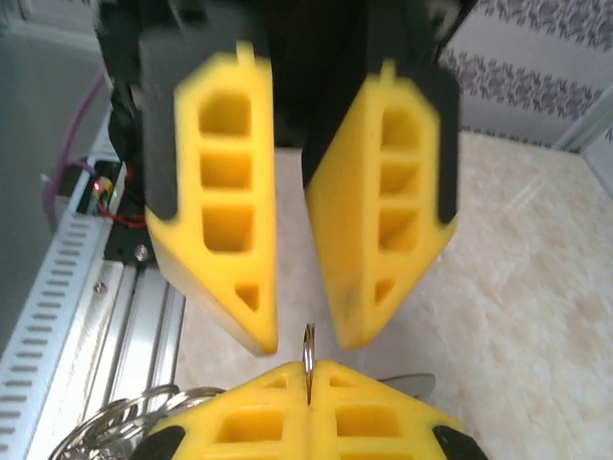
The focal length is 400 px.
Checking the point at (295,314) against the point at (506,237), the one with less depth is the point at (295,314).
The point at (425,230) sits 3.7 in from the camera.
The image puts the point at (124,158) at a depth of 13.5 in.
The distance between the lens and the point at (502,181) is 25.3 in.
